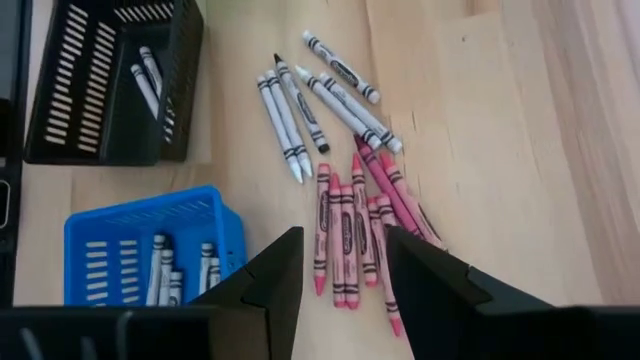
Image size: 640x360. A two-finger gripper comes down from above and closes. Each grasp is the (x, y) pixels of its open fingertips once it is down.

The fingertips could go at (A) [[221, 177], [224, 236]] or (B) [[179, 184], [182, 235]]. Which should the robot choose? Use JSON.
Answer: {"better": "B", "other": "off_balance"}

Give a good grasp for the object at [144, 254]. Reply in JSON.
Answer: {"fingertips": [[140, 182], [175, 247]]}

